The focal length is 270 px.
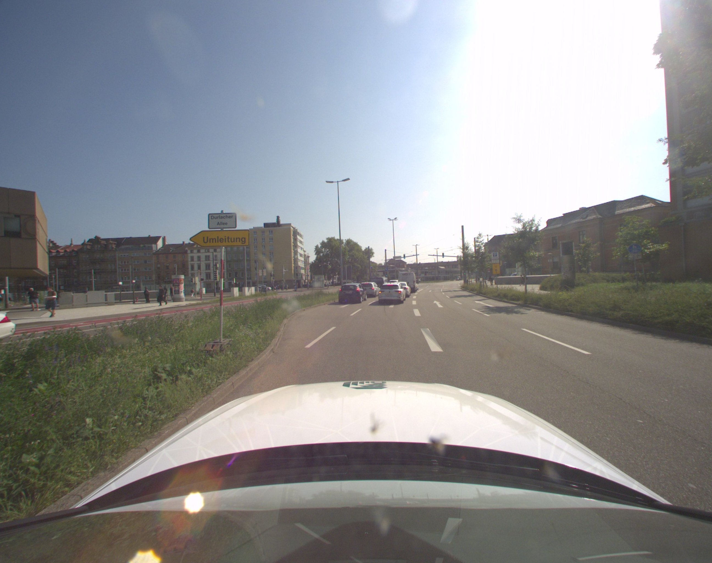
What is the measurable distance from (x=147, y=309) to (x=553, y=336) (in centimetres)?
2630

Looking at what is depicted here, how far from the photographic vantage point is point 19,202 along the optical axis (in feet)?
52.3

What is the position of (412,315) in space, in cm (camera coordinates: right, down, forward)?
(235, 157, 1201)

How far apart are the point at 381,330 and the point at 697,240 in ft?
90.2

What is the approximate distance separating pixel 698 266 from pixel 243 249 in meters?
31.2

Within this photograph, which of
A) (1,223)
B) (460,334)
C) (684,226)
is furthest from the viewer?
(684,226)

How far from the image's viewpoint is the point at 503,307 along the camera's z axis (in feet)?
47.9

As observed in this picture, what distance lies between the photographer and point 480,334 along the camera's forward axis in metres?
7.39

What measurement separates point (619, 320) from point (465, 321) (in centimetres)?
455

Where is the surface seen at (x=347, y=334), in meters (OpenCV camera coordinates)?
(-0.40, 1.56, 7.74)

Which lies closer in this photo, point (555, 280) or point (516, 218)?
point (516, 218)

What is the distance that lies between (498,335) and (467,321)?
2.76 metres

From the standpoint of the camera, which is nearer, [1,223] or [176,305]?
[1,223]

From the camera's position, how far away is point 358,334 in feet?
25.5

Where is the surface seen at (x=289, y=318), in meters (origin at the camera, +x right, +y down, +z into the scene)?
(-2.99, 1.57, 11.14)

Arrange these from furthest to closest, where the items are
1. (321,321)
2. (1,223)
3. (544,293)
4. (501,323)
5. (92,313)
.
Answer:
(92,313), (1,223), (544,293), (321,321), (501,323)

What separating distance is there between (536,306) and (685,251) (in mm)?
17685

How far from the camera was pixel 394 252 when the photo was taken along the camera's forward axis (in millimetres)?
49077

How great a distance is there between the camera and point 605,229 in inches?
1851

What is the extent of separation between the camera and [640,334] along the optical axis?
704cm

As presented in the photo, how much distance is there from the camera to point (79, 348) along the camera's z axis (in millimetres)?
4916

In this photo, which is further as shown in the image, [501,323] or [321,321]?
[321,321]

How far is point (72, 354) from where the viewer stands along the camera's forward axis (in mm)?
4109
